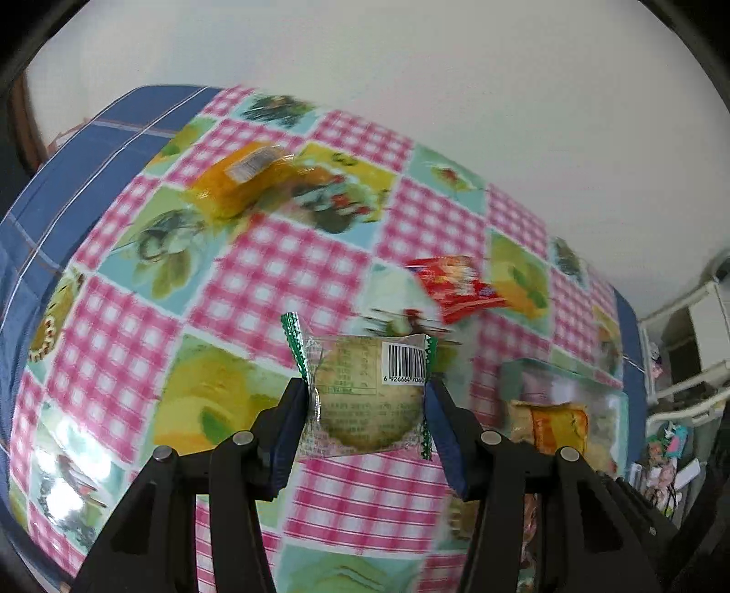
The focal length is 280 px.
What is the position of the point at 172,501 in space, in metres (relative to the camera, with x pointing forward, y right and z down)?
(0.047, -0.049, 0.048)

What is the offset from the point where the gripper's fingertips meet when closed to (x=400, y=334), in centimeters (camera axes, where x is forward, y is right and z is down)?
(10.5, 3.1, -1.7)

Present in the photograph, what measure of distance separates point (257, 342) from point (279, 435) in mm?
132

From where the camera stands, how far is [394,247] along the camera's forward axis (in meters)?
0.26

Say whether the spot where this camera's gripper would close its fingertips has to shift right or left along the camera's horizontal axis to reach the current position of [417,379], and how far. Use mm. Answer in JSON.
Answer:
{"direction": "right", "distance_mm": 23}

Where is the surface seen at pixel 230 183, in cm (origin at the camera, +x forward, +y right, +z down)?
(19.4, -10.9, -10.7)

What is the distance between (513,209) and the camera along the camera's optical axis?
34.8 cm

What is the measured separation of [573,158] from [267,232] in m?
0.41

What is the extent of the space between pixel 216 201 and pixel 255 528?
220mm

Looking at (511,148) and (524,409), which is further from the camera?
(511,148)

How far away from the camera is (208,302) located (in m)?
0.20

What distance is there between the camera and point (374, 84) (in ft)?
0.89

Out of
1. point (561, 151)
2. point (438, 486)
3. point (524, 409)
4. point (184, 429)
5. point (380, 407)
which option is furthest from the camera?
point (561, 151)

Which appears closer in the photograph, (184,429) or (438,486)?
(184,429)

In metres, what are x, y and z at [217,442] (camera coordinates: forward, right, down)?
(0.161, -0.101, 0.090)

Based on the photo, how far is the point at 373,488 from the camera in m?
0.18

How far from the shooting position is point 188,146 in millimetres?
239

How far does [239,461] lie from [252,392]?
5.01 inches

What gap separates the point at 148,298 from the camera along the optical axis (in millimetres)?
179

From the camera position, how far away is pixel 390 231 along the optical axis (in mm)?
268

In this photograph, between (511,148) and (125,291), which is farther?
(511,148)

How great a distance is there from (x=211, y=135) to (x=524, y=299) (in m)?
0.42

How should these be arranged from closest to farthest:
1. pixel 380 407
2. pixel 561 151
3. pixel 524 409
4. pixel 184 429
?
pixel 380 407
pixel 524 409
pixel 184 429
pixel 561 151

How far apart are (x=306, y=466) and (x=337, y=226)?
207 millimetres

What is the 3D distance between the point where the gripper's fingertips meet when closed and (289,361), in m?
0.09

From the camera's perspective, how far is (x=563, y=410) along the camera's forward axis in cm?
12.3

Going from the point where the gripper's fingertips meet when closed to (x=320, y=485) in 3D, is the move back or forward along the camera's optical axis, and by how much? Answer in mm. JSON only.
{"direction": "forward", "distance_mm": 40}
